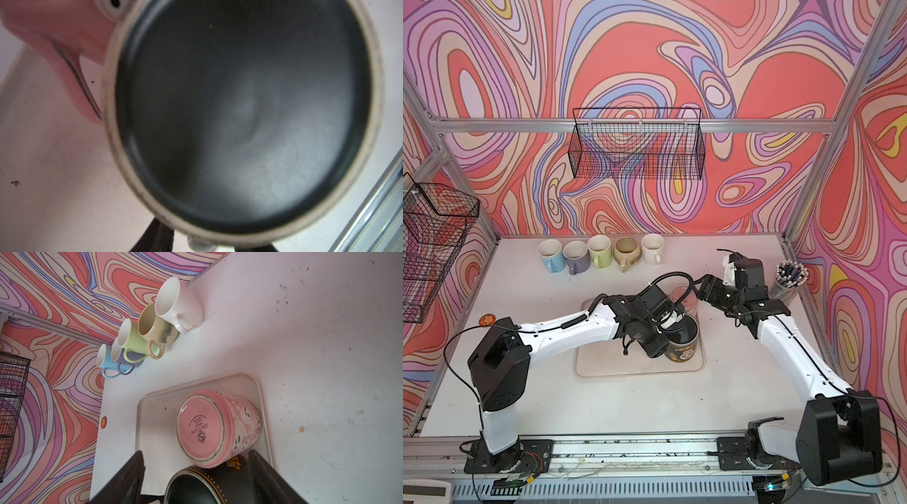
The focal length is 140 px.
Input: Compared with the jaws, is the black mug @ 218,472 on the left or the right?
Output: Right
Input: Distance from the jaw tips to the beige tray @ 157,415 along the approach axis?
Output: Roughly 10.1 in
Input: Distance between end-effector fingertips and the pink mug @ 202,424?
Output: Roughly 3.1 in
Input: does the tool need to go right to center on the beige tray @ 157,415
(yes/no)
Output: No
